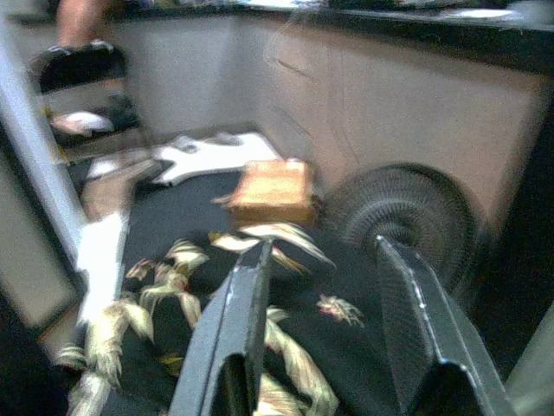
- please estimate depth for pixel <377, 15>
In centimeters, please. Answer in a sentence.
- The distance from the camera to pixel <377, 15> is 92.3 centimeters.
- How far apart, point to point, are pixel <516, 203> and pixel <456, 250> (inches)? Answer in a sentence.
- From pixel <516, 203> to pixel <456, 250> it is 6.6 inches.
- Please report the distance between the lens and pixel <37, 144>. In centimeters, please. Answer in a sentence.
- From the viewpoint of this photo, pixel <37, 144> is 102.3 centimeters away.
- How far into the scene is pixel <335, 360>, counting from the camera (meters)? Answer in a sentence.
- Pixel <335, 360> sits 0.335 meters from the camera.
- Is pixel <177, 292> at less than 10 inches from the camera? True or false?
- false
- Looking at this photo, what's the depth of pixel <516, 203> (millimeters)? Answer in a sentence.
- Relative to the camera, pixel <516, 203> sits at a depth of 593 millimeters.
